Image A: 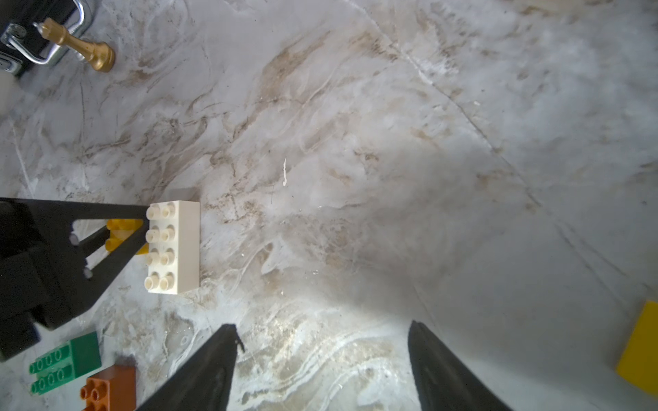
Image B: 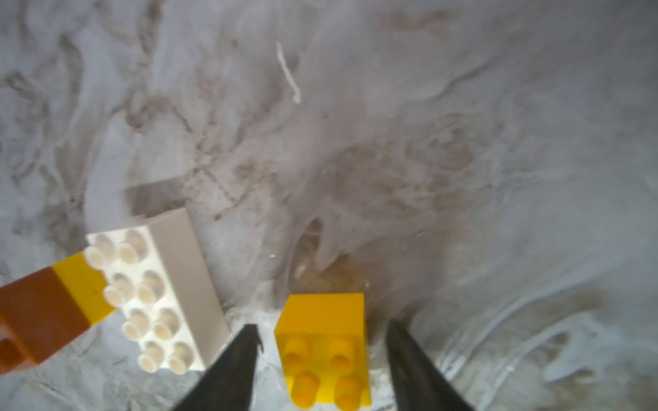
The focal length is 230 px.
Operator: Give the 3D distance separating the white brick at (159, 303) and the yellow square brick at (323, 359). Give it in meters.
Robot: 0.068
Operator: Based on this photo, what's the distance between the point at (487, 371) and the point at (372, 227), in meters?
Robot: 0.071
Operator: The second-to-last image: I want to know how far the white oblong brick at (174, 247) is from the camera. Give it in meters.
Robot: 0.168
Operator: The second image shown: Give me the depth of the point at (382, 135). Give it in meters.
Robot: 0.074
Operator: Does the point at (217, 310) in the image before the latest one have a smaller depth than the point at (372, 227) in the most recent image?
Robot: No.
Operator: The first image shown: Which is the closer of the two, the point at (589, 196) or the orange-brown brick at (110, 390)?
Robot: point at (589, 196)
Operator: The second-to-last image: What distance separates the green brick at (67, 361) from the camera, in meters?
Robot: 0.207
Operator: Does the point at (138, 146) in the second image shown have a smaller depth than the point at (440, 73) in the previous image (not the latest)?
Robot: Yes.
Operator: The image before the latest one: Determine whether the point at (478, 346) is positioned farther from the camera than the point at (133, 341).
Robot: No.
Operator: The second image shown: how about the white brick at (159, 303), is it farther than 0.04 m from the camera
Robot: Yes.
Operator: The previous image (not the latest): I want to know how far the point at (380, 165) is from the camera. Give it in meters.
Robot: 0.139
